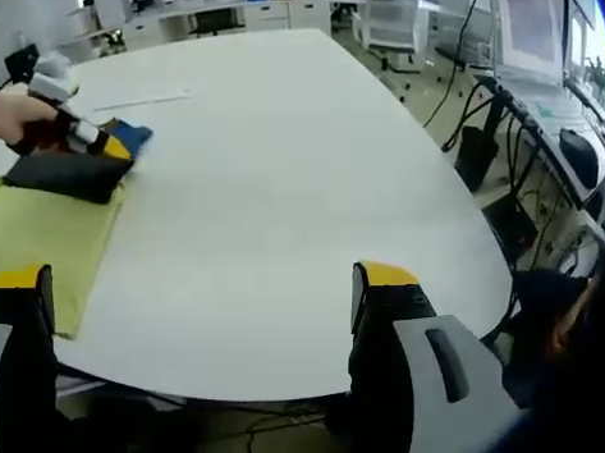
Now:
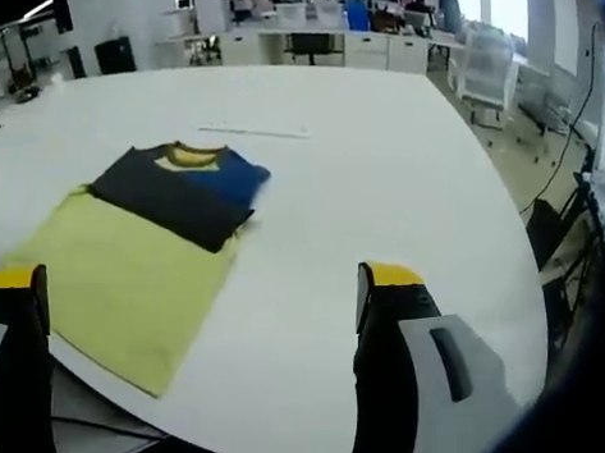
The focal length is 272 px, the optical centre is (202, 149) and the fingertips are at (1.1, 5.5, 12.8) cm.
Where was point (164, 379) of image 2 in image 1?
[75, 321]
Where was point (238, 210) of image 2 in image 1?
[122, 166]
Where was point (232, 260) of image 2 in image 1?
[119, 207]
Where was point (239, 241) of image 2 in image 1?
[125, 191]
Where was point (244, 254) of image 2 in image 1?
[131, 201]
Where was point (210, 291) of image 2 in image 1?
[103, 236]
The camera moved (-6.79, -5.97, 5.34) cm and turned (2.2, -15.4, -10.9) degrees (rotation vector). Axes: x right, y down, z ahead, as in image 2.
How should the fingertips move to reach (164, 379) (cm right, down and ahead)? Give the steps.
Same point in image 1: (75, 321)
Lens distortion: too large to triangulate
Estimated depth ≈ 19.8 cm
Right of the camera ≈ -3.8 cm
Down from the camera ≈ 23.3 cm
From the fingertips = (right, down, depth) − fingertips = (-3.8, 23.3, 19.8) − (1.1, 5.5, 12.8) = (-4.9, 17.8, 7.0) cm
Would closing now pinch that exact spot? no
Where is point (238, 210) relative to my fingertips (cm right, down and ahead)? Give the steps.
Same point in image 1: (122, 166)
Lens distortion: too large to triangulate
Estimated depth ≈ 38.7 cm
Right of the camera ≈ 5.3 cm
Down from the camera ≈ 9.0 cm
From the fingertips = (right, down, depth) − fingertips = (5.3, 9.0, 38.7) − (1.1, 5.5, 12.8) = (4.2, 3.5, 25.9) cm
Would closing now pinch that exact spot? no
